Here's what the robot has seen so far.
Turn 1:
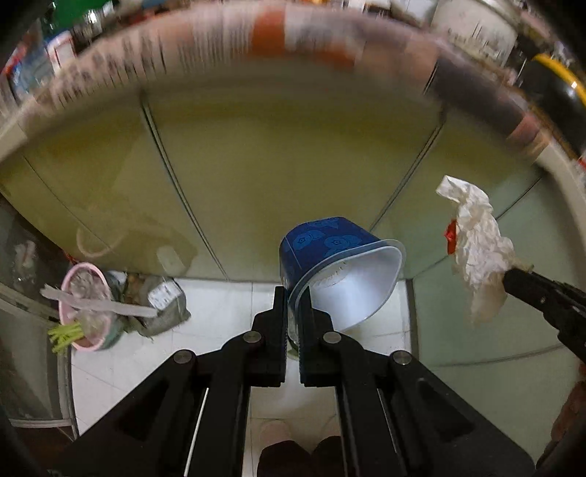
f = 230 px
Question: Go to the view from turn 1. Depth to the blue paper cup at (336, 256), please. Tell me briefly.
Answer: Approximately 11.1 centimeters.

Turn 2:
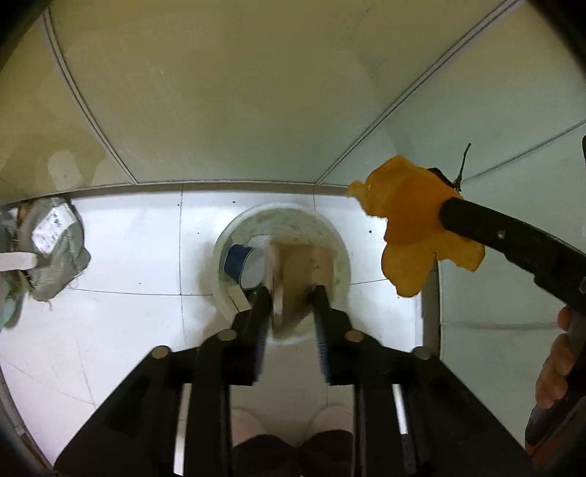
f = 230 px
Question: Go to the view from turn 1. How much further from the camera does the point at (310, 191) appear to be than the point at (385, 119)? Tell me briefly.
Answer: By about 11.7 centimeters.

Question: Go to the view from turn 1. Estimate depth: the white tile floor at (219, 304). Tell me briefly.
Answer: 71.3 centimeters or so.

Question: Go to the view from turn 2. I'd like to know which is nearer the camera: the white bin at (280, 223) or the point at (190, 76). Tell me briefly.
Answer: The point at (190, 76).

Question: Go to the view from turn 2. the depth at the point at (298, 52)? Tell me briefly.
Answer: The point at (298, 52) sits about 14.1 centimeters away.

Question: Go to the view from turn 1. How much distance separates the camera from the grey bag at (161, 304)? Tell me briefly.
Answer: Approximately 62.8 centimeters.

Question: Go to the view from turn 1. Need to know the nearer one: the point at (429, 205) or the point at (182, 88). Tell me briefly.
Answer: The point at (182, 88) is nearer.

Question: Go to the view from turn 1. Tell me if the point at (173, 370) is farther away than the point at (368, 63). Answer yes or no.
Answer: no

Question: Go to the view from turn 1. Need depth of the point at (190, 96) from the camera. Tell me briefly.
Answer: Depth: 16.7 centimeters.

